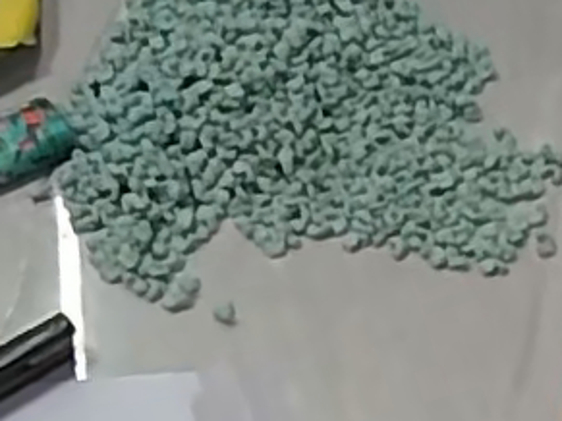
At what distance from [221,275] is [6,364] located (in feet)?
0.224

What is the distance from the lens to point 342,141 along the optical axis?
362 millimetres

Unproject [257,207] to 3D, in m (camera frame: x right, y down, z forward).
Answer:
(-0.007, -0.001, 0.344)

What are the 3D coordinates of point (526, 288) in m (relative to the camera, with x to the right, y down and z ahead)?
(0.069, 0.022, 0.335)

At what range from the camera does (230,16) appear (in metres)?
0.383

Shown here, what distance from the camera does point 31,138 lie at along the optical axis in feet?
1.132

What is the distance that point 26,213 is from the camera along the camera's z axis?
34.0 centimetres

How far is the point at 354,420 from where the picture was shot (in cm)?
30.4

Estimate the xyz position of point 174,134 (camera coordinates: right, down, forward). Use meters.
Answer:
(-0.031, -0.022, 0.345)

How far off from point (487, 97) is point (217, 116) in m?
0.098

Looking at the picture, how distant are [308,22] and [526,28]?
0.277ft

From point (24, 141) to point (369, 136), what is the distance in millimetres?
106

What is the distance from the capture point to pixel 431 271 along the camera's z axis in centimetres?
33.7

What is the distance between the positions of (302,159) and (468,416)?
94mm

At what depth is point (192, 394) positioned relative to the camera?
0.993 feet

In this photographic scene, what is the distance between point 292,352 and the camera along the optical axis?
12.39 inches

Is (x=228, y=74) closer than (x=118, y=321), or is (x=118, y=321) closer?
(x=118, y=321)

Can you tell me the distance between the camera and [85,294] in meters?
0.321

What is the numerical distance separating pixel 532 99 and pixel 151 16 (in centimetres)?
13.0

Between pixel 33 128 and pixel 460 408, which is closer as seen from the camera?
pixel 460 408

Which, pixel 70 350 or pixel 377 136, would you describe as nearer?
pixel 70 350
